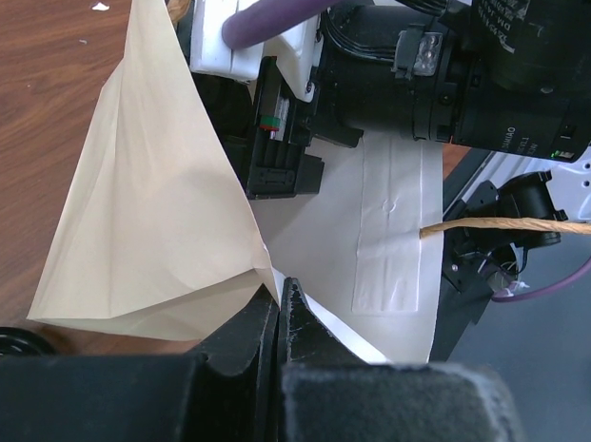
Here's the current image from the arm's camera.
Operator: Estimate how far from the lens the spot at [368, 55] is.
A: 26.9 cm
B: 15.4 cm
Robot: B
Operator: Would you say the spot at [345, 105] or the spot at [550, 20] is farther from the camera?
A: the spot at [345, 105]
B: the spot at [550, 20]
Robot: A
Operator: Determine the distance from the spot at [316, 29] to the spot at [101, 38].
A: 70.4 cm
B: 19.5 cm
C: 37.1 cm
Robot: C
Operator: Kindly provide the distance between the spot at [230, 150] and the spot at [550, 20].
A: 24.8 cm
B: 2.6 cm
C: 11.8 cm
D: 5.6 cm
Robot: C
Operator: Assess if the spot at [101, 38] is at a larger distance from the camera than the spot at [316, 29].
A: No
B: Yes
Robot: B
